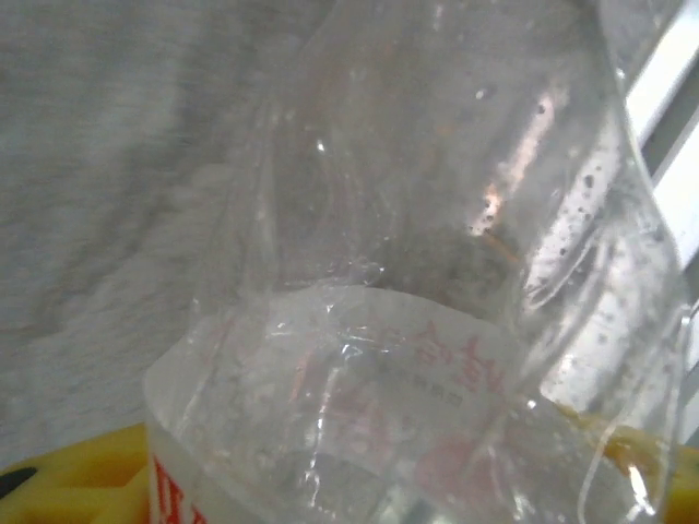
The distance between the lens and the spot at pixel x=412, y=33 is 3.9 inches.
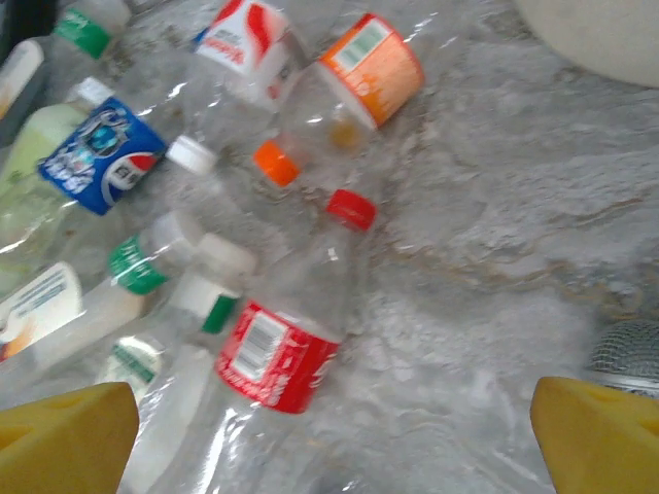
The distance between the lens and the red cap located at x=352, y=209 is 9.3 inches.
